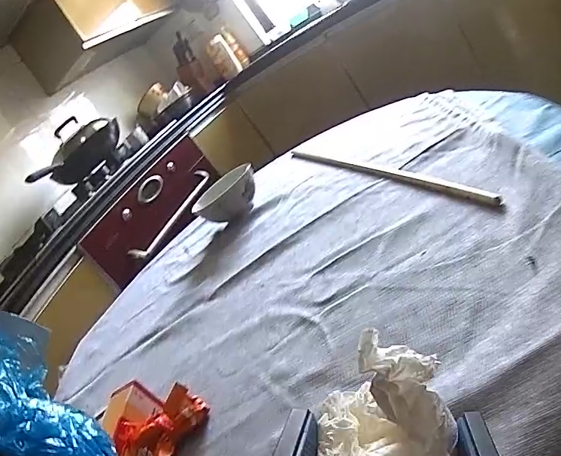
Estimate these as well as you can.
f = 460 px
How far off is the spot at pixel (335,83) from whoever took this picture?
In camera coordinates, the spot at pixel (335,83) has a depth of 1.6m.

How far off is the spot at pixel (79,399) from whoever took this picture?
In camera coordinates, the spot at pixel (79,399) has a depth of 0.6m.

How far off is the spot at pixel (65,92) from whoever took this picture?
In camera coordinates, the spot at pixel (65,92) has a depth of 1.8m.

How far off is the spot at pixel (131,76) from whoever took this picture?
In camera coordinates, the spot at pixel (131,76) has a depth of 2.2m.

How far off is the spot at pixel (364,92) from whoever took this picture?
In camera coordinates, the spot at pixel (364,92) has a depth of 1.6m.

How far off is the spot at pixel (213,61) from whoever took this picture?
In camera coordinates, the spot at pixel (213,61) has a depth of 2.2m.

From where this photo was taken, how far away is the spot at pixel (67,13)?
In this image, the depth of the spot at pixel (67,13) is roughly 1.5m.

